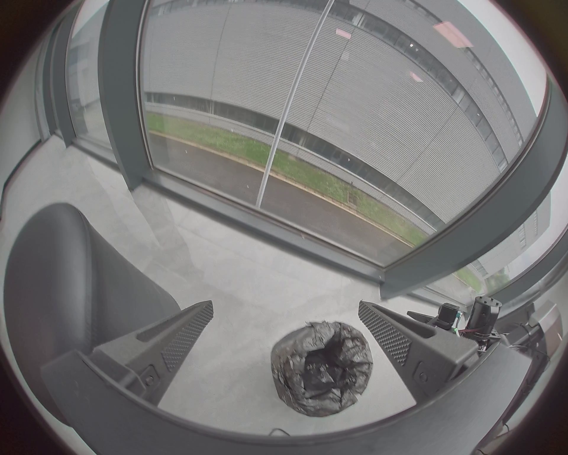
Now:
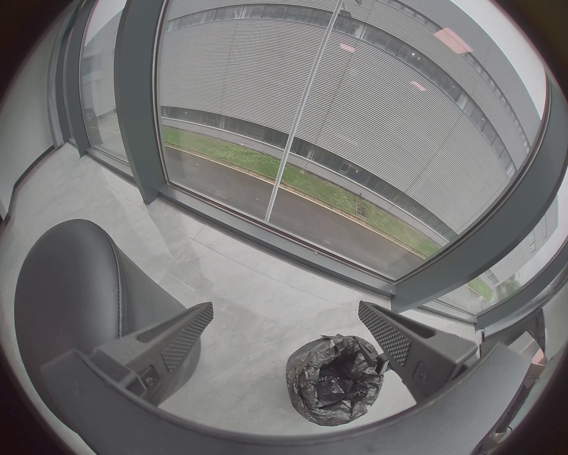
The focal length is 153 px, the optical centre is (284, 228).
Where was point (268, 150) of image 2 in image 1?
[257, 136]
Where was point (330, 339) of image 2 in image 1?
[315, 327]
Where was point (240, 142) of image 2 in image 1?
[229, 125]
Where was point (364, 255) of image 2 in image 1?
[353, 244]
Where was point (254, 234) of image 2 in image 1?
[242, 220]
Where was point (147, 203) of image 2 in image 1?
[132, 190]
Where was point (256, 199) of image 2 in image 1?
[246, 186]
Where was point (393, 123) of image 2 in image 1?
[386, 111]
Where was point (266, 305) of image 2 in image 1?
[253, 292]
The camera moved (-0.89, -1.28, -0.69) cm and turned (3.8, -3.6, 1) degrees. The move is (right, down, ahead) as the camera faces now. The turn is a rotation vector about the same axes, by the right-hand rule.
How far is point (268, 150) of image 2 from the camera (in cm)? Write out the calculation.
Same point in image 1: (257, 136)
Lens distortion: too large to triangulate
Depth ≈ 48.0 cm
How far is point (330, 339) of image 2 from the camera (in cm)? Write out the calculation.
Same point in image 1: (315, 327)
Lens distortion: too large to triangulate
Depth ≈ 31.9 cm
